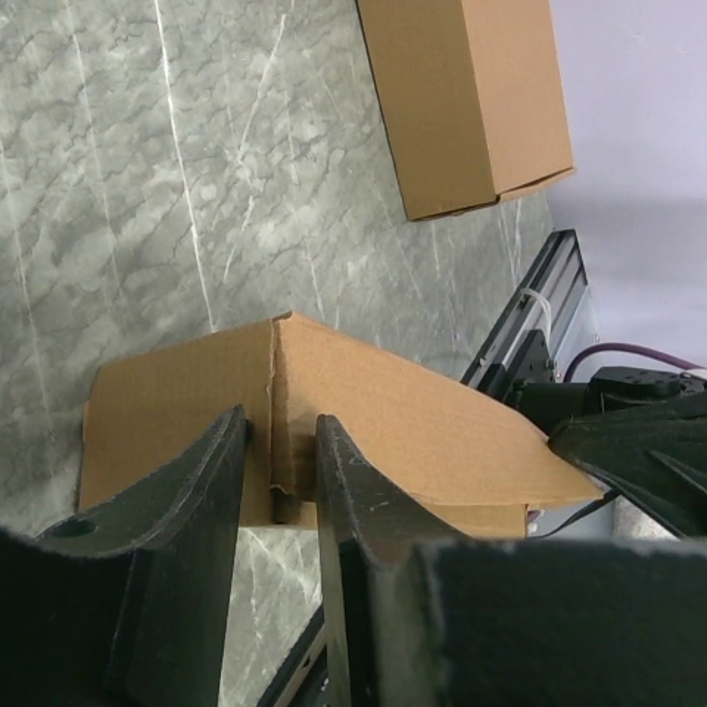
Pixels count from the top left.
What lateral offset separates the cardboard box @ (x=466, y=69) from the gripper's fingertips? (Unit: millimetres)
Around 96 millimetres to the right.
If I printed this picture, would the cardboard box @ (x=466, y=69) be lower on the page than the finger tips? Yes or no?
No.
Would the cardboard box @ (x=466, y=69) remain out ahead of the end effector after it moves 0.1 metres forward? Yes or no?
yes
